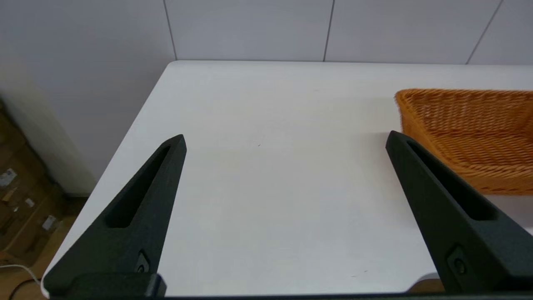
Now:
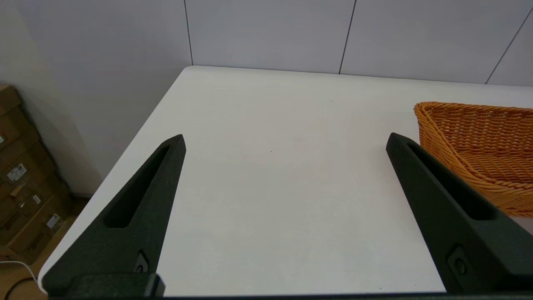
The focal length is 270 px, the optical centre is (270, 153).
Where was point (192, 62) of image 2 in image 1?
[176, 57]
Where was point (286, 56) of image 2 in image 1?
[270, 46]
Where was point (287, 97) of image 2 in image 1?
[273, 89]
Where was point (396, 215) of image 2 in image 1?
[380, 200]
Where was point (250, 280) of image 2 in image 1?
[244, 271]
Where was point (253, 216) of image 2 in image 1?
[245, 210]
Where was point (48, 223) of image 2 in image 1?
[44, 225]
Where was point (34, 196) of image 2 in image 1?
[27, 200]
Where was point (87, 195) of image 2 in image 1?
[81, 194]
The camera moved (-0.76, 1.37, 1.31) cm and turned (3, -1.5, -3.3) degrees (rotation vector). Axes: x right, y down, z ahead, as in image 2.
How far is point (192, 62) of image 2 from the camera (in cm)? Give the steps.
Same point in image 1: (176, 57)
Lens distortion: small
Corrected for the turn = (176, 57) rotated by (-3, 1.5, 3.3) degrees = (191, 68)
Disparity in y = 68 - 62 = 6 px, too small to triangulate
Depth by eye: about 71.6 cm
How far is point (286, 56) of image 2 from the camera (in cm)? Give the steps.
Same point in image 1: (270, 46)
Lens distortion: small
Corrected for the turn = (270, 46) rotated by (-3, 1.5, 3.3) degrees = (283, 62)
Disparity in y = 62 - 56 = 6 px, too small to triangulate
Depth by eye: about 69.6 cm
